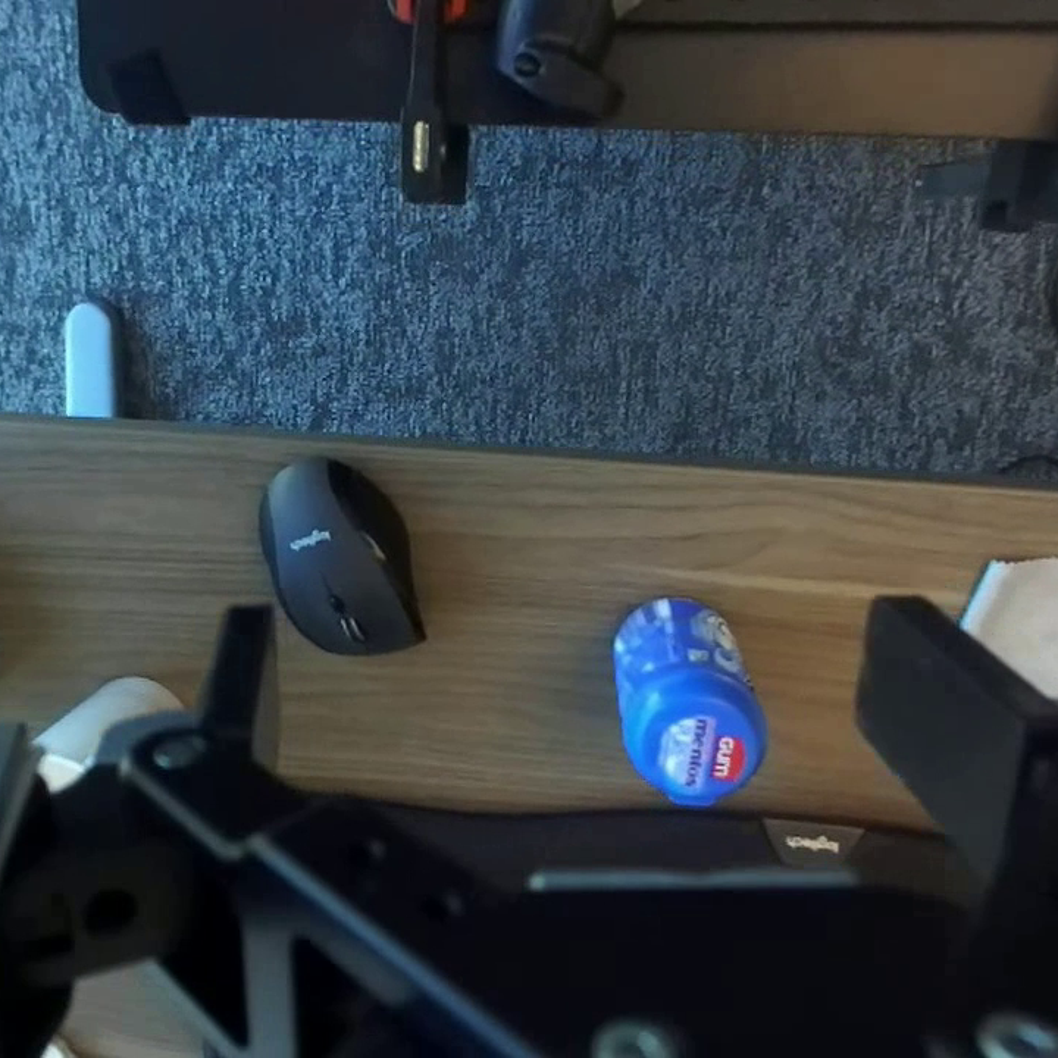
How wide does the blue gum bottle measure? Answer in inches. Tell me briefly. The blue gum bottle is approximately 2.1 inches in width.
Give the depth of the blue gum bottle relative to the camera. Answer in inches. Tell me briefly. From where the picture was taken, the blue gum bottle is about 16.6 inches away.
